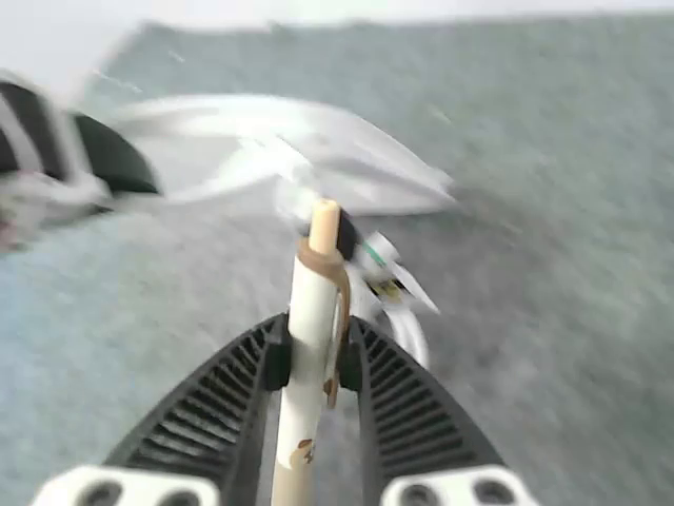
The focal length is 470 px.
Under 17 cm from the camera, point (x=201, y=319)?
1: Yes
2: No
Answer:
2: No
How far back from the lens is the cream pen at pixel (x=317, y=286)?
1: 12 cm
2: 19 cm
3: 30 cm
Answer:
1: 12 cm
Give the depth of point (x=527, y=66) relative to the camera.
1: 41 cm
2: 110 cm
3: 25 cm
4: 67 cm
Answer:
1: 41 cm
What's the z-distance of point (x=535, y=465) from the camera?
1: 25 cm
2: 17 cm
Answer:
1: 25 cm
What's the distance between the cream pen at pixel (x=317, y=286) and point (x=152, y=472)?
1: 5 cm
2: 3 cm
3: 2 cm
Answer:
1: 5 cm
